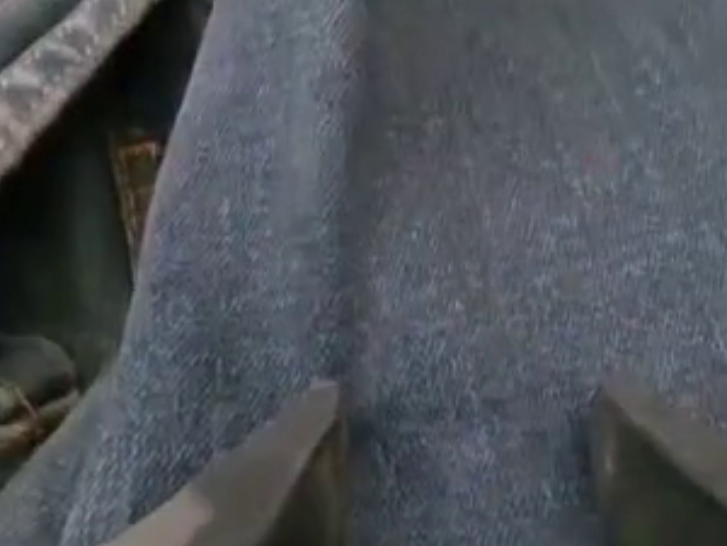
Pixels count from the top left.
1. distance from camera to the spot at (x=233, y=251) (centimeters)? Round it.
Looks like 12 centimeters.
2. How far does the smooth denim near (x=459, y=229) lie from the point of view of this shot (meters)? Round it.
It's 0.12 meters away.
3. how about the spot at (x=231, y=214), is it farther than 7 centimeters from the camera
yes
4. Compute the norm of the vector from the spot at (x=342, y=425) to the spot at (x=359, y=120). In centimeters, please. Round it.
Straight line: 5 centimeters.
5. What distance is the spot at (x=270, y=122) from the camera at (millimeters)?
Its depth is about 127 millimeters.
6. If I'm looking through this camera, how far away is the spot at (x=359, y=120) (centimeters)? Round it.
Estimated at 13 centimeters.
